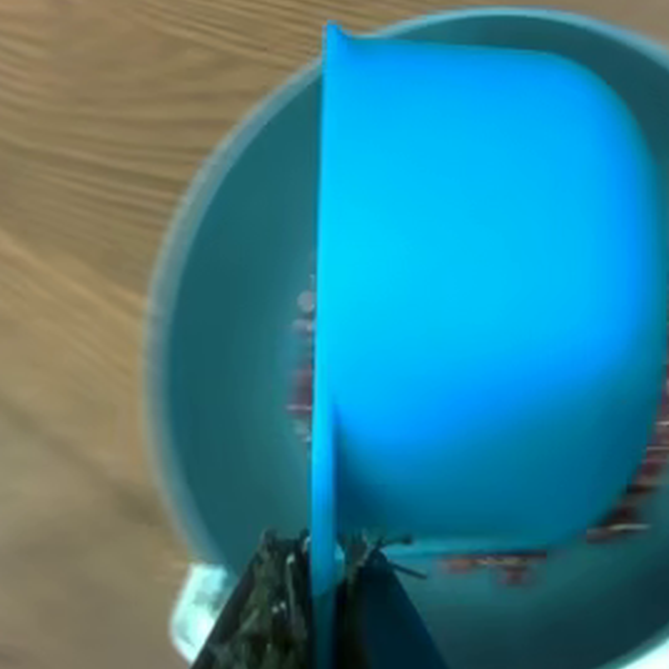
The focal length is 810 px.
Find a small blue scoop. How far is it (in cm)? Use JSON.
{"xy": [493, 258], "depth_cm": 9.7}
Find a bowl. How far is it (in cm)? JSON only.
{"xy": [532, 640], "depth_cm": 19.6}
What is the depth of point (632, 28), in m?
0.300
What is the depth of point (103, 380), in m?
0.366
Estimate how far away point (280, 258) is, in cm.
26.4
